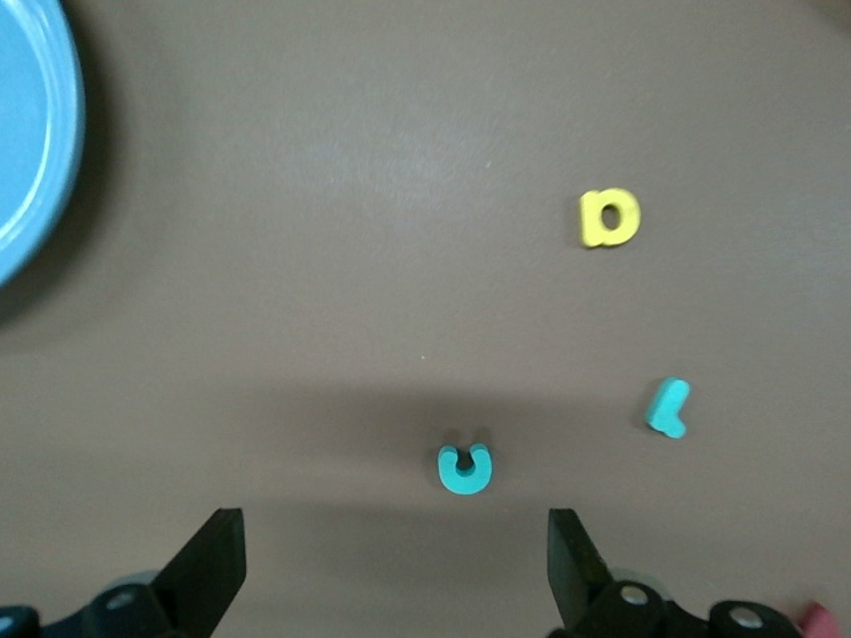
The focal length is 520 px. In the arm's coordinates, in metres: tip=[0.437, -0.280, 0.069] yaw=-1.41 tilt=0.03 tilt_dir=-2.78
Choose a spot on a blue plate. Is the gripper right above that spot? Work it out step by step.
Blue plate: pixel (43, 116)
Going straight down, the gripper lands at: (406, 439)
Offset right in the picture ≈ -0.150 m
Offset up in the picture ≈ 0.146 m
Picture right, in the arm's axes = (cos(yaw), sin(yaw)) = (cos(-1.41), sin(-1.41)) = (0.160, -0.987)
Picture up, in the arm's axes = (-sin(yaw), cos(yaw)) = (0.987, 0.160)
Move = offset right · picture right + offset up · picture up = -0.150 · (0.160, -0.987) + 0.146 · (0.987, 0.160) = (0.120, 0.171) m
Goal = tip + move = (0.437, -0.280) + (0.120, 0.171) = (0.557, -0.109) m
Distance to move = √(0.120² + 0.171²) = 0.209 m
Lined up (within 0.02 m)? 0.209 ≥ 0.02, so no
